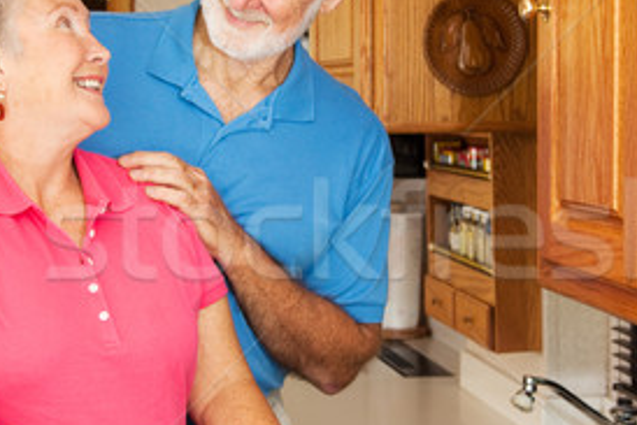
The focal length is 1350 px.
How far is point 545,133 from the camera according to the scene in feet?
5.14

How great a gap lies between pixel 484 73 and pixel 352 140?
0.59 m

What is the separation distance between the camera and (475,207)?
262cm

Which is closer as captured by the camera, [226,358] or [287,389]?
[226,358]

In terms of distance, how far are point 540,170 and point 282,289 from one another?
427 millimetres

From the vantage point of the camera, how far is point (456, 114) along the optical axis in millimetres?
2497

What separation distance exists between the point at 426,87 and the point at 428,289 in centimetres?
56

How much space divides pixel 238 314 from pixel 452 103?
77 centimetres

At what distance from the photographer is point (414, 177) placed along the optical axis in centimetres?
341

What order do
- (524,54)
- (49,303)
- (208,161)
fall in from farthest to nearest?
(524,54), (208,161), (49,303)

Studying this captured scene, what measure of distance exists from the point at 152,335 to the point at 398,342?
2.05 meters

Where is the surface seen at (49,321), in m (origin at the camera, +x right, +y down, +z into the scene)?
(-0.29, 0.12, 1.46)

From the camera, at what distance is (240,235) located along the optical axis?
5.79 feet

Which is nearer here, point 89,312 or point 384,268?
point 89,312

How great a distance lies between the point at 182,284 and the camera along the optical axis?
159 cm

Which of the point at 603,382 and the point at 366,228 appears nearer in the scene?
the point at 366,228

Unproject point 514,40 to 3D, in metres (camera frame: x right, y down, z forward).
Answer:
(0.36, -0.31, 2.45)

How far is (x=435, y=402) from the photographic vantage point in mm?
2792

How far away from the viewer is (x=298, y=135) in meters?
1.94

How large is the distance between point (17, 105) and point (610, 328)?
1.28 meters

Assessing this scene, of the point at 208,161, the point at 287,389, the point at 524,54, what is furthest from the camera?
the point at 287,389

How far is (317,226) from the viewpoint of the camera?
1933 millimetres

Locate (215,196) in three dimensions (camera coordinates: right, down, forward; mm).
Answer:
(-133, -21, 1746)
